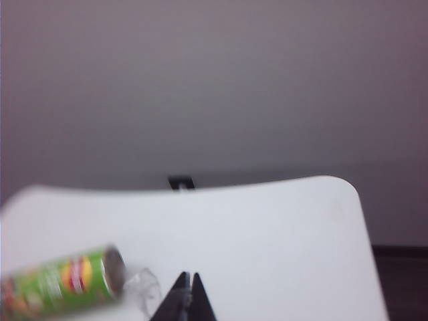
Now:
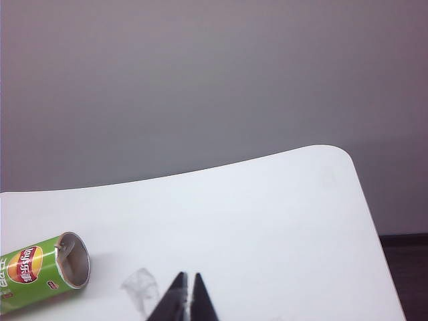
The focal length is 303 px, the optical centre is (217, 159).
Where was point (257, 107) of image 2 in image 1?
[271, 125]
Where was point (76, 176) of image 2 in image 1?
[93, 172]
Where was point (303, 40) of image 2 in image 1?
[320, 70]
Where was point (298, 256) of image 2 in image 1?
[308, 285]
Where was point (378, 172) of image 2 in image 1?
[378, 190]
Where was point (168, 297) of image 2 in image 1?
on the gripper
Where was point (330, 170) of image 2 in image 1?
[338, 206]
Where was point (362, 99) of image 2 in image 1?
[369, 126]
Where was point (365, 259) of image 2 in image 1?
[363, 293]
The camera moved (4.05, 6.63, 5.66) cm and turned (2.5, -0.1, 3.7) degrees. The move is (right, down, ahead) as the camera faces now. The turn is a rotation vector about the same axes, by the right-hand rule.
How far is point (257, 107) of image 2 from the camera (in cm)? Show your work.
Match in image 1: (271, 125)
Lens distortion: small
Without the rotation = (271, 125) rotated by (-2.5, 0.1, -3.7) degrees = (269, 135)
Parallax in y = 135 − 107 = 28 px
Pixels from centre = 135 − 159 = -24 px
Depth = (focal length × move down − pixels from centre × move ahead) ÷ parallax = (303 × 6.63 − (-24) × 5.66) ÷ 28 = (2008.89 − (-135.84)) ÷ 28 = 2144.73 ÷ 28 = 76.6 cm
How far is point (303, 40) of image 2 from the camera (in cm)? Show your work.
Match in image 1: (320, 70)
Lens distortion: small
Without the rotation = (320, 70) rotated by (-2.5, 0.1, -3.7) degrees = (314, 78)
Parallax in y = 78 − 40 = 38 px
Pixels from centre = 78 − 159 = -81 px
Depth = (focal length × move down − pixels from centre × move ahead) ÷ parallax = (303 × 6.63 − (-81) × 5.66) ÷ 38 = (2008.89 − (-458.46)) ÷ 38 = 2467.35 ÷ 38 = 64.9 cm
